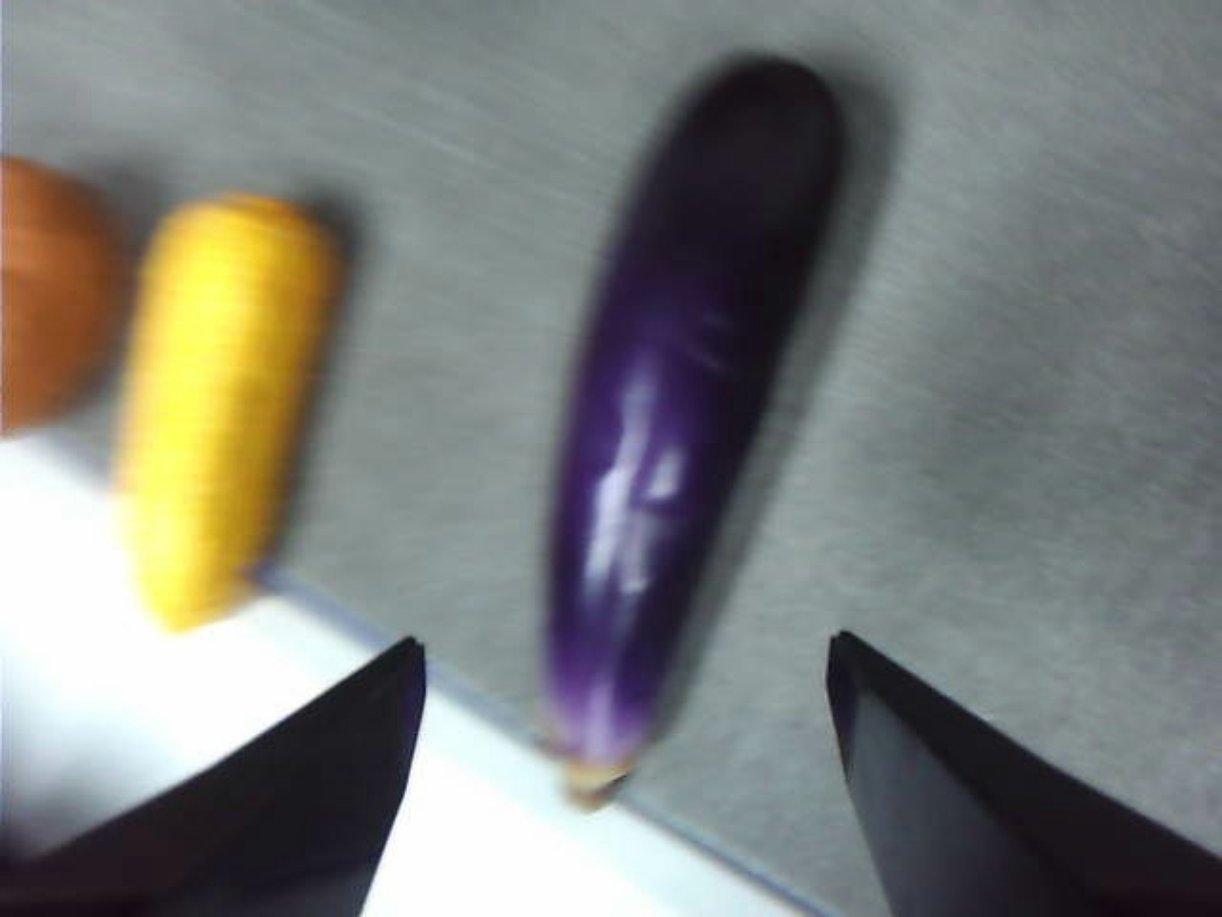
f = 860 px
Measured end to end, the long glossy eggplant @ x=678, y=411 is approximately 17 cm.
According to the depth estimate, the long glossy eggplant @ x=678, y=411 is 20 cm from the camera.
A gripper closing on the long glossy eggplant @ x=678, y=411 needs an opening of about 5 cm.
